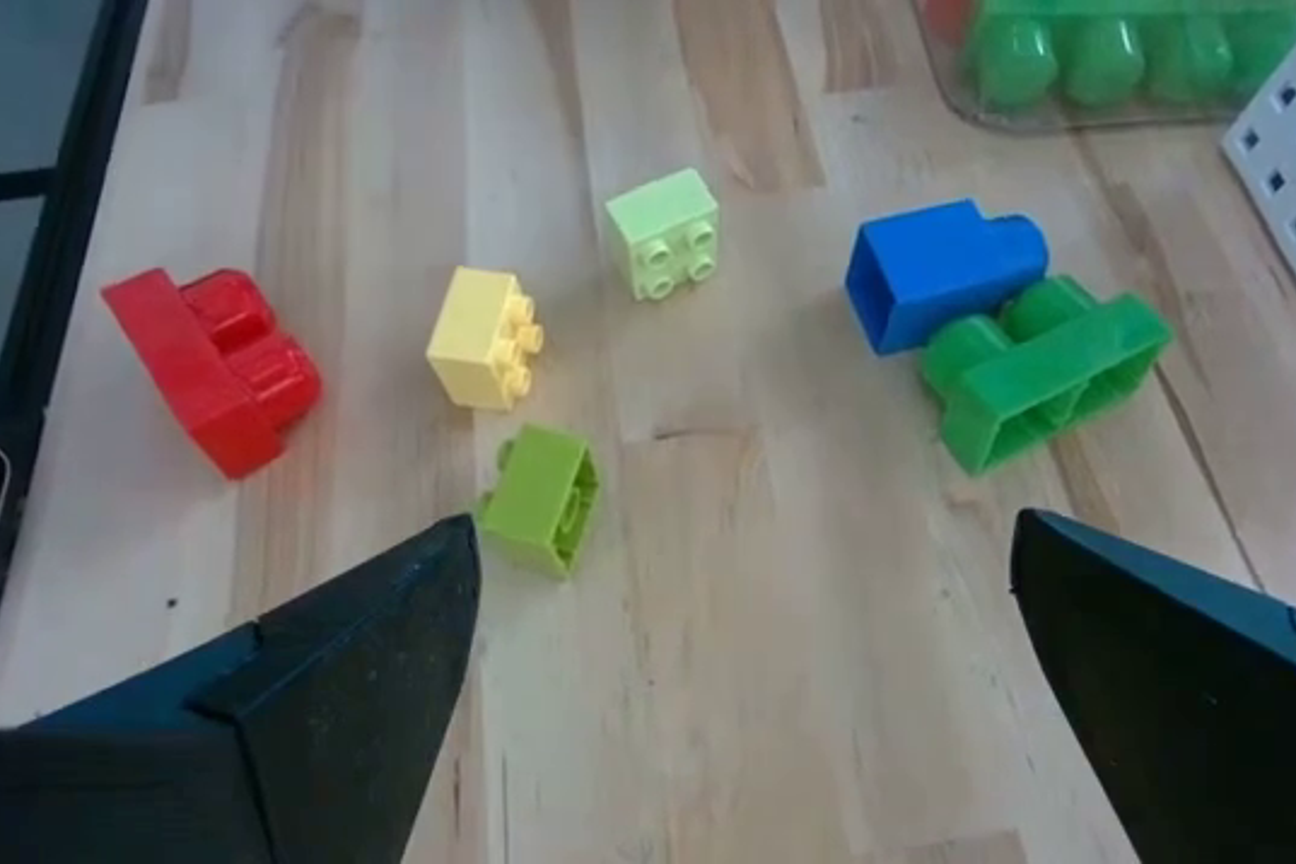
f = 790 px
Prompt: How far from the camera would you say the blue brick at (942,266) is? Round it.
Response: 9in

Prompt: In three-dimensional space, how far apart are the red brick at (213,363) and the blue brick at (942,266)? Round it.
Response: 9in

Prompt: At what distance from the camera does the red brick at (213,363) appear? Round it.
Response: 9in

